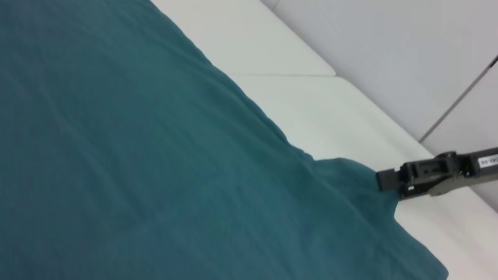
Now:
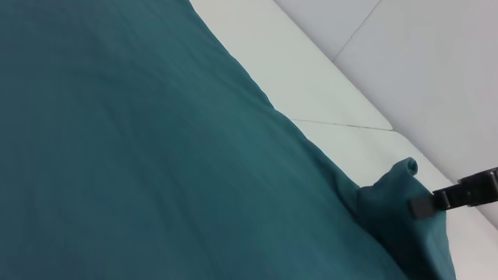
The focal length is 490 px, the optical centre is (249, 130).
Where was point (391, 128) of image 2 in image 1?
[335, 74]
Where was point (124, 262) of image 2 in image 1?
[54, 240]
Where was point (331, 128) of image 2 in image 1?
[273, 79]
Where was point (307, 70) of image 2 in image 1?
[245, 22]
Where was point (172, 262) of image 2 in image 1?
[108, 233]
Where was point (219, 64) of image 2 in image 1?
[150, 23]
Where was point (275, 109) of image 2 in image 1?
[213, 65]
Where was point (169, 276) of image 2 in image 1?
[105, 248]
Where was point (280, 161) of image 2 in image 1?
[220, 118]
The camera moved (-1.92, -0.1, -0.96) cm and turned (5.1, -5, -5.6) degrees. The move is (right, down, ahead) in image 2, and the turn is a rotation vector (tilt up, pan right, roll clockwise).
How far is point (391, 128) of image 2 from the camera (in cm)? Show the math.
Same point in image 1: (335, 74)
Lens distortion: small
With the camera's turn undone = (335, 74) rotated by (-5.1, 5, 5.6) degrees = (382, 128)
Parallax in x = 382 − 391 = -9 px, too small to triangulate
Depth by eye ≈ 87.0 cm
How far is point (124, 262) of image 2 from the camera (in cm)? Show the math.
Same point in image 1: (54, 240)
Lens distortion: small
With the camera's turn undone = (54, 240) rotated by (-5.1, 5, 5.6) degrees = (87, 265)
Parallax in x = 87 − 124 = -37 px
Pixels from centre = 87 − 249 = -162 px
Depth = (focal length × move right − pixels from centre × move ahead) / parallax = (490 × (-1.92) − (-162) × (-0.96)) / (-37) = (-940.8 − 155.52) / (-37) = -1096.32 / (-37) = 29.6 cm
